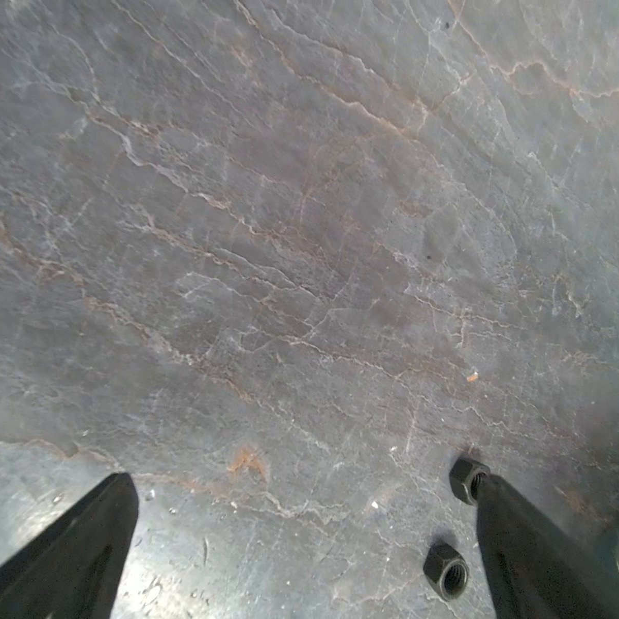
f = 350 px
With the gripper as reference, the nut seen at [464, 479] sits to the right.
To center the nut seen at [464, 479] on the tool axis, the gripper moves 9.1 cm right and 8.1 cm down.
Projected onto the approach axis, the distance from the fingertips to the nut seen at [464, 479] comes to 6.7 cm.
